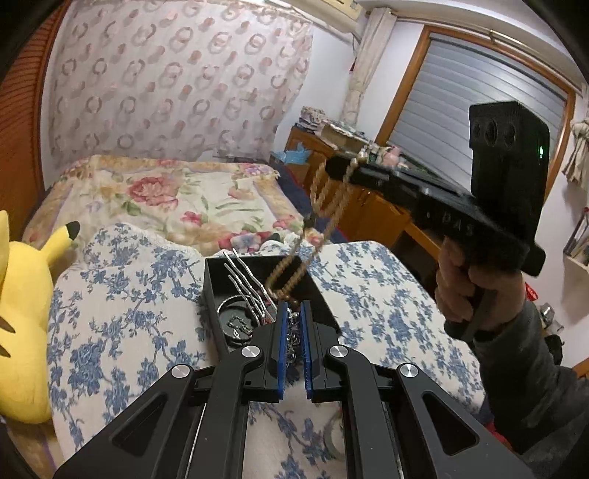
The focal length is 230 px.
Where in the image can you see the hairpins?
[243, 283]

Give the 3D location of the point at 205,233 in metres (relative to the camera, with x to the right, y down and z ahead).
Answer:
(-0.320, -0.063, 0.771)

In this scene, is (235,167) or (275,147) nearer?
(235,167)

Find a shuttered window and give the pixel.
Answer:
(478, 95)

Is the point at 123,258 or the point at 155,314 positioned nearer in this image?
the point at 155,314

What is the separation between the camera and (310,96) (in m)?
1.934

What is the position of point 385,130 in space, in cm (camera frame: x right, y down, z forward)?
(84.6, -110.4, 175.8)

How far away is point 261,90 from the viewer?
1650mm

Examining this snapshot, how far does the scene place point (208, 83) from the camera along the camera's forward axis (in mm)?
1397

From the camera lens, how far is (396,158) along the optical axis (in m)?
1.568

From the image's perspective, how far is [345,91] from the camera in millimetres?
1920

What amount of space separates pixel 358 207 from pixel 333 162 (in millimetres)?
1561

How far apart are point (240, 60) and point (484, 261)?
2.114m

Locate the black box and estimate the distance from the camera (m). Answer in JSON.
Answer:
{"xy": [317, 297], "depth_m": 0.277}

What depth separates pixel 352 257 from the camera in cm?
46.3

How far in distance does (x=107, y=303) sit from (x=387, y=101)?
2.336 meters

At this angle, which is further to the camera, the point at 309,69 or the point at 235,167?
the point at 309,69

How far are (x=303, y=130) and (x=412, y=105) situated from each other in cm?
109.1

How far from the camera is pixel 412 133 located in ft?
5.222

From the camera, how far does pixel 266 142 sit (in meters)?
2.050
